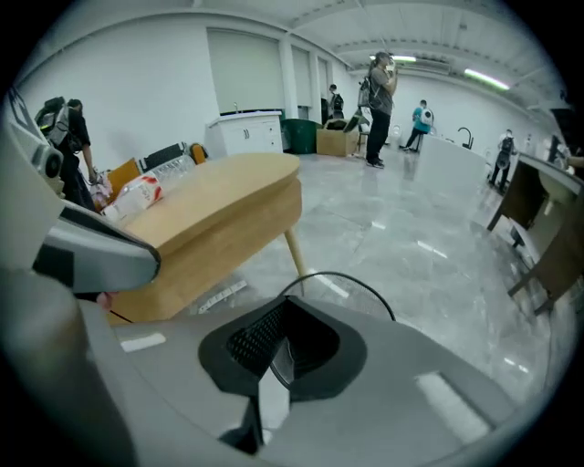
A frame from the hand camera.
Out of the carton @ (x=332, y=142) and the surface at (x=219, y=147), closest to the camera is the surface at (x=219, y=147).
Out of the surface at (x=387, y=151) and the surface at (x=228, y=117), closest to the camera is the surface at (x=228, y=117).
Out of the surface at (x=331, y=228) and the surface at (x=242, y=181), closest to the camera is the surface at (x=242, y=181).
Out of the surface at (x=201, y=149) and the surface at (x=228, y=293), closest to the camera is the surface at (x=228, y=293).
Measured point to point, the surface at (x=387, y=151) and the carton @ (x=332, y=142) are 1.77 m apart.
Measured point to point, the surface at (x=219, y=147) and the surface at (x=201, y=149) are 0.52 m apart.
